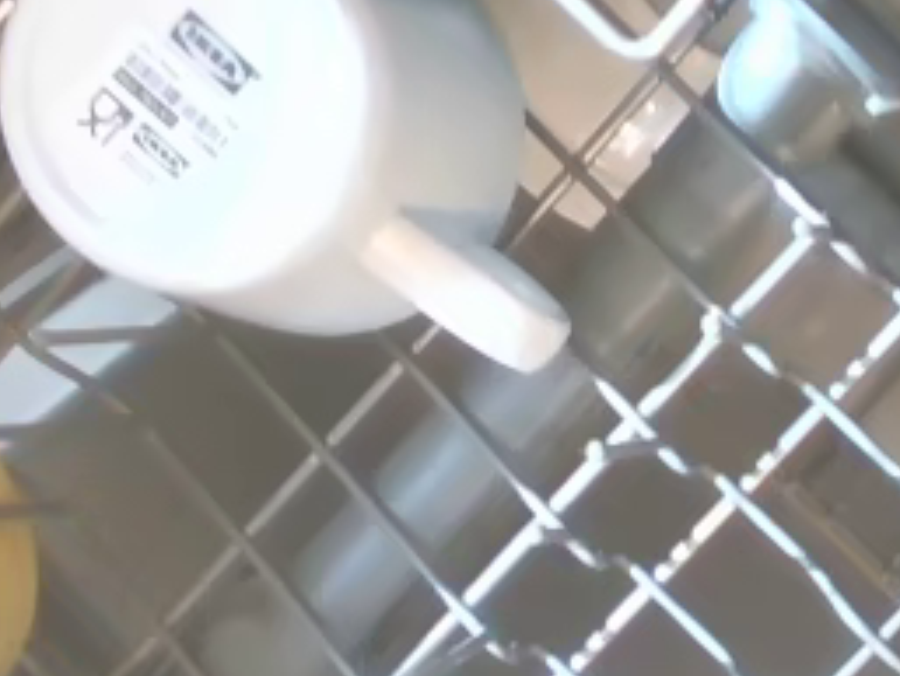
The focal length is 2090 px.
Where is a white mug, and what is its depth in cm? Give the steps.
Location: (257, 103)
Endpoints: (7, 27), (514, 188)
Size in the image = √((514 − 7)² + (188 − 27)²) = 532 px
Real size ≈ 11.5 cm
Depth = focal length × real size ÷ size in the image = 2090 × 11.5 ÷ 532 = 45.2 cm
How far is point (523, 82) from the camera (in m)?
0.51
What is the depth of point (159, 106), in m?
0.44
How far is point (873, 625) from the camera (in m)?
0.51
